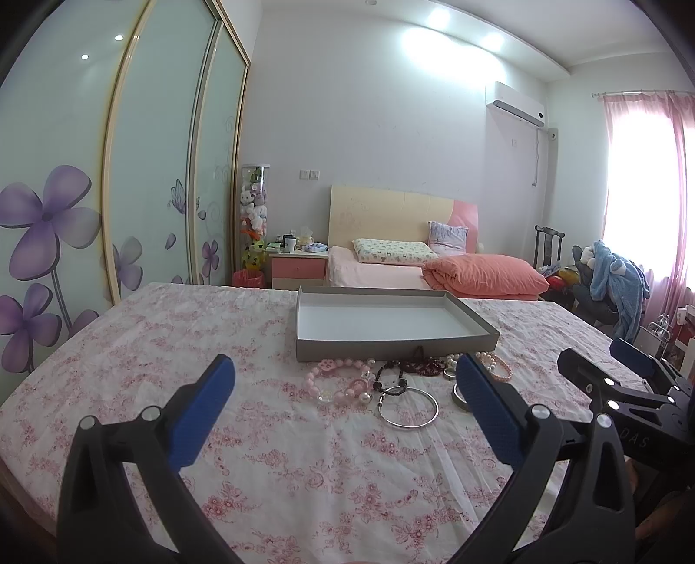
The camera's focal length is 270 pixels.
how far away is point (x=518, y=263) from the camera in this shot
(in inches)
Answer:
55.6
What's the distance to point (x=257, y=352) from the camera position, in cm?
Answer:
35.3
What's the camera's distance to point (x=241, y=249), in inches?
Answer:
85.0
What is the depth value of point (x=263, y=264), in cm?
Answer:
218.3
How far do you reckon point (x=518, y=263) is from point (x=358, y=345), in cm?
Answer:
151.5
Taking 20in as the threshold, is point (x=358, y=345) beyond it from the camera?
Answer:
no
